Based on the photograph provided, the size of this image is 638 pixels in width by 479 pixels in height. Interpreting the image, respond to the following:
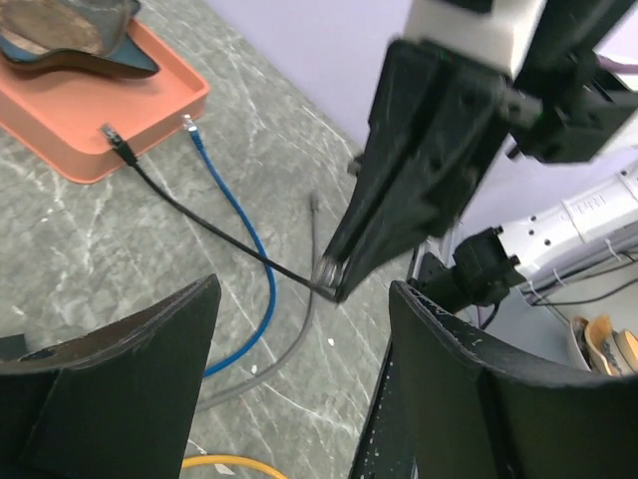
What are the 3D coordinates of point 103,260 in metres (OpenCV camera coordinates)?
(-0.189, 0.017, 0.342)

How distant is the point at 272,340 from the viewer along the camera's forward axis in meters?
0.400

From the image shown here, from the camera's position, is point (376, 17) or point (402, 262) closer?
point (402, 262)

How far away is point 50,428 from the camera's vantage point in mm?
59

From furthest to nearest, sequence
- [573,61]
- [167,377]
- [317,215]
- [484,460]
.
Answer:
1. [317,215]
2. [573,61]
3. [167,377]
4. [484,460]

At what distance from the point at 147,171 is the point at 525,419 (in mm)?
439

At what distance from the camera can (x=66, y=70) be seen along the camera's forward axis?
41.1 cm

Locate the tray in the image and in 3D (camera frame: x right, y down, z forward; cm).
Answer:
(90, 131), at (-23.0, -11.2, 39.1)

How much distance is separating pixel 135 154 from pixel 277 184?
18.9cm

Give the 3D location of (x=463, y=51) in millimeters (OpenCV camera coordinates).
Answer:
(66, -87, 176)

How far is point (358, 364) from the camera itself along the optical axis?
0.451 meters

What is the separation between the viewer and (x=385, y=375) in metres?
0.466

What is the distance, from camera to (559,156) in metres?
0.270

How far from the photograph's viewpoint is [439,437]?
88 mm

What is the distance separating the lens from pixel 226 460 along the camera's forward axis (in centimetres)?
30.8

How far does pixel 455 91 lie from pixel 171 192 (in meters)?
0.339

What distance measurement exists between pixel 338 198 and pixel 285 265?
7.42 inches

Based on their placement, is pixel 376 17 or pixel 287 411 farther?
pixel 376 17
